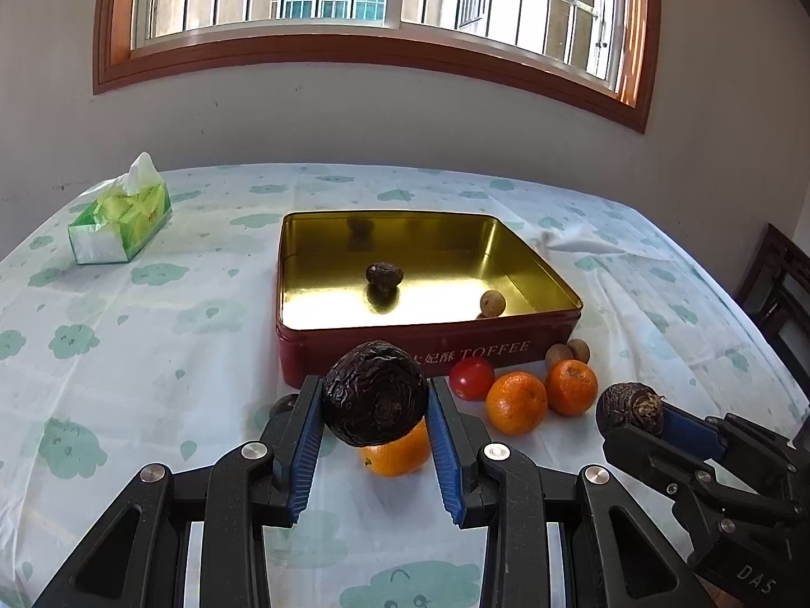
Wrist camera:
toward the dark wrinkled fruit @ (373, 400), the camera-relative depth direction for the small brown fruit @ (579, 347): closer
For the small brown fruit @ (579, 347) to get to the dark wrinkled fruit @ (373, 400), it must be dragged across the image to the left.
